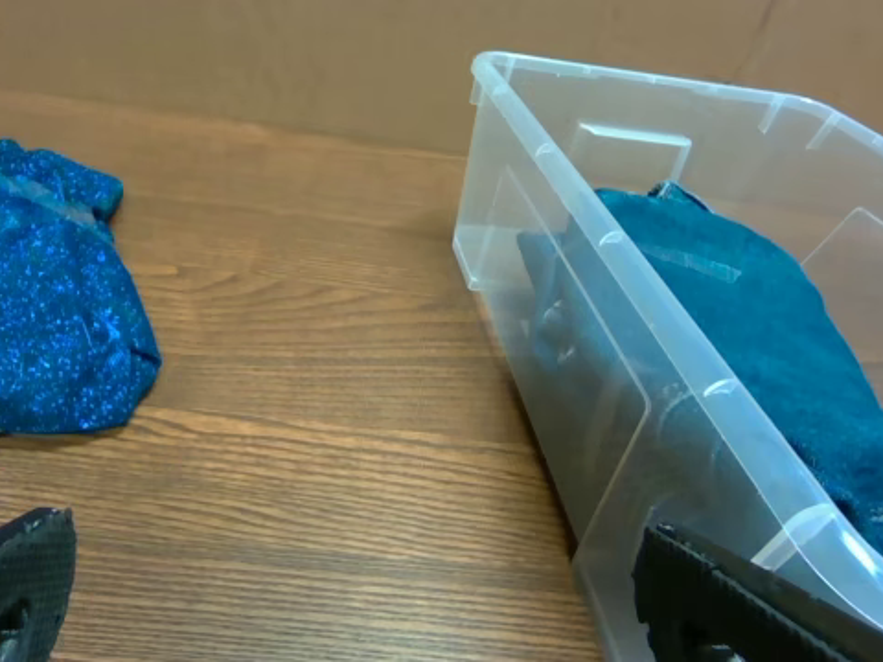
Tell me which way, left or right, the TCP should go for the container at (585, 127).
right

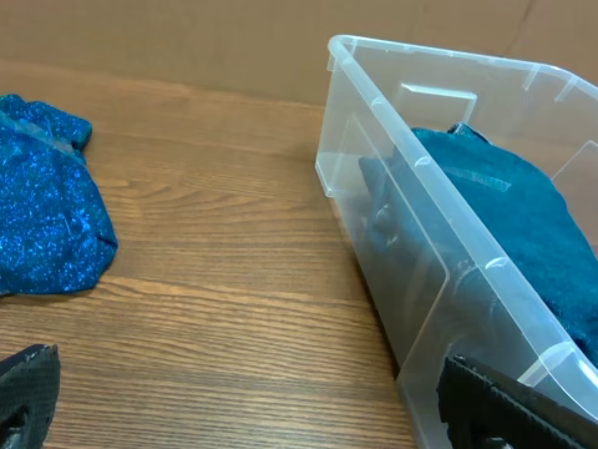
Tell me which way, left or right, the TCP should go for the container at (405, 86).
right

